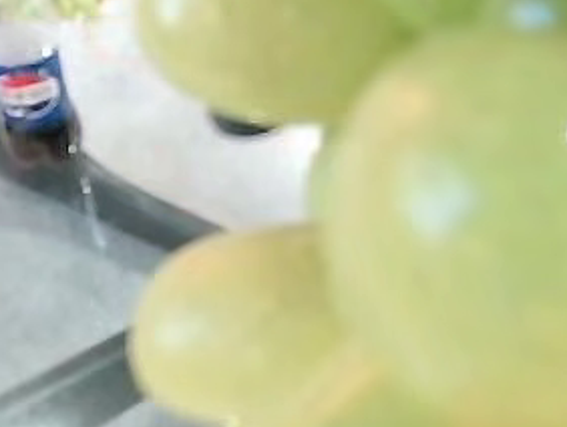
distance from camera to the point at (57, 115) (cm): 62.8
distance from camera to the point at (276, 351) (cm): 7.5
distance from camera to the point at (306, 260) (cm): 7.6
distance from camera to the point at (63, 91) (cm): 61.1
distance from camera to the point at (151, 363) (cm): 8.2
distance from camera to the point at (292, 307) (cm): 7.4
